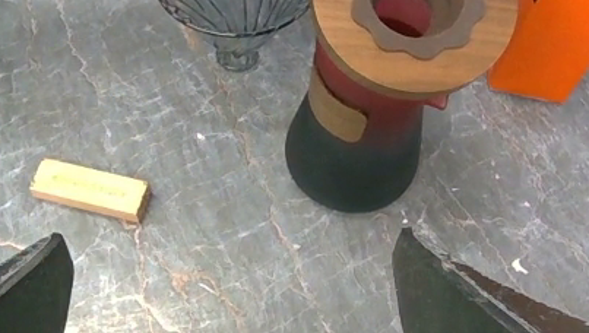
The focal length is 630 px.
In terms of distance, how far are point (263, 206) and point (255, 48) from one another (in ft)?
0.419

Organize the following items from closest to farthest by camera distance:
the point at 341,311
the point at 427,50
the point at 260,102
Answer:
the point at 427,50, the point at 341,311, the point at 260,102

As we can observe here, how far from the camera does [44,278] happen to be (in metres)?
0.123

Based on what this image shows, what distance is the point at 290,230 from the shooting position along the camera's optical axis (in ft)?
1.364

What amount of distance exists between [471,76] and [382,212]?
14.2 centimetres

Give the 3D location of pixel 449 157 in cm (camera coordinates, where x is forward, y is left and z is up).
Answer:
(45.3, -10.7, 0.6)

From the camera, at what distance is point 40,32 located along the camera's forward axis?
480mm

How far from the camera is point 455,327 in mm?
109

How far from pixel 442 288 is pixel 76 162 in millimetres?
359

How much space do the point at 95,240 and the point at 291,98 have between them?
0.568 ft

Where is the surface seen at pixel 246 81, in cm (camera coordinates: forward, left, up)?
(47.1, 3.7, 6.4)

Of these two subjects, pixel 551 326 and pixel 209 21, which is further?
pixel 209 21

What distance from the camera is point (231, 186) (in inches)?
16.86

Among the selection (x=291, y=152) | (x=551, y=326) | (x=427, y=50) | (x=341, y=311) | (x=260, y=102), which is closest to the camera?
(x=551, y=326)

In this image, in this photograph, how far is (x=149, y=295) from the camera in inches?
15.22

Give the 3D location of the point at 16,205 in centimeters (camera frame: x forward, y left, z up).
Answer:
(40.9, 18.7, -2.6)

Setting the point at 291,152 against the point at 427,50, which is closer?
the point at 427,50

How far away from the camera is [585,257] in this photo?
422 millimetres

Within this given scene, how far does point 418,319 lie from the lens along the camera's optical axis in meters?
0.131

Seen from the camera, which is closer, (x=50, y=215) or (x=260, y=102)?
(x=50, y=215)

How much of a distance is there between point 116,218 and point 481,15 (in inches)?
9.93

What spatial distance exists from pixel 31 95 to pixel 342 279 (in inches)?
10.27

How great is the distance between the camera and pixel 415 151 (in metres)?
0.407
